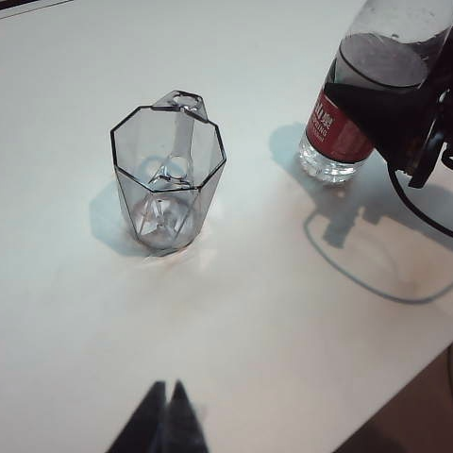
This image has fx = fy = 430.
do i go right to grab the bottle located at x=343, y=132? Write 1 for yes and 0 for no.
1
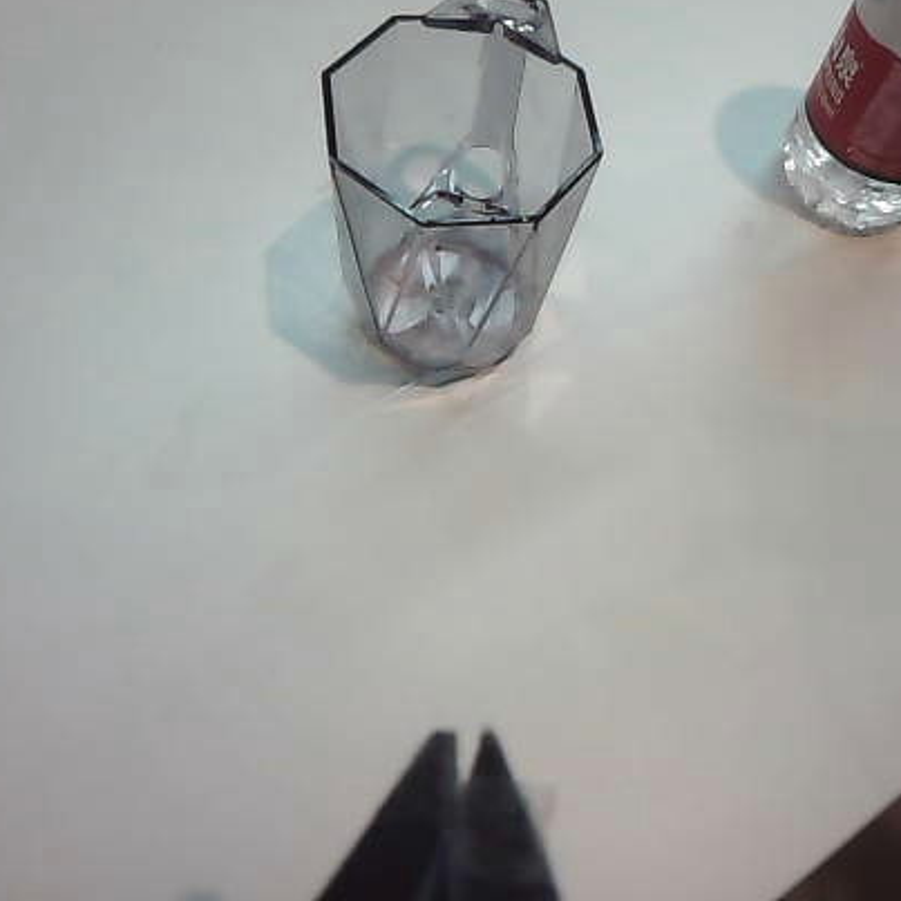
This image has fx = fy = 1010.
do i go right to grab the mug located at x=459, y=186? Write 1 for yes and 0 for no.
0
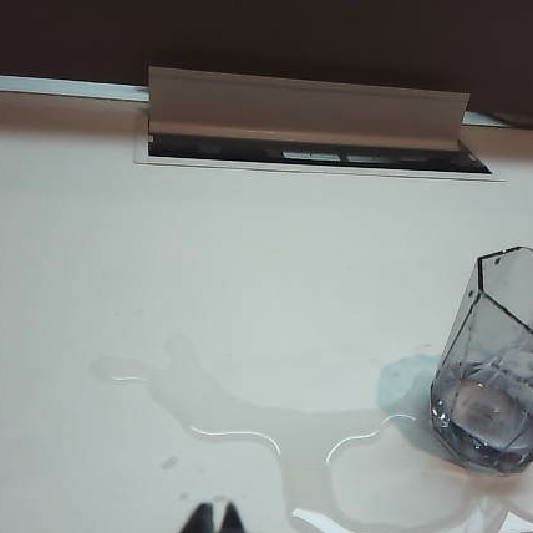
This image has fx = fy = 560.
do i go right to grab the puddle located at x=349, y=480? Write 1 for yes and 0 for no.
1
